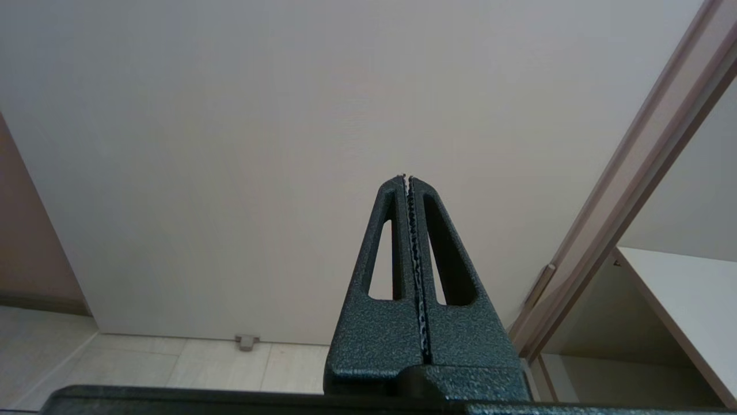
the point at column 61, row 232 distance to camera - 68.6 centimetres
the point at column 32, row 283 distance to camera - 85.3 centimetres
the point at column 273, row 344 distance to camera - 88.6 centimetres
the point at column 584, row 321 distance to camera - 81.0 centimetres
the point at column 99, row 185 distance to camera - 62.6 centimetres
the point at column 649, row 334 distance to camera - 83.6 centimetres
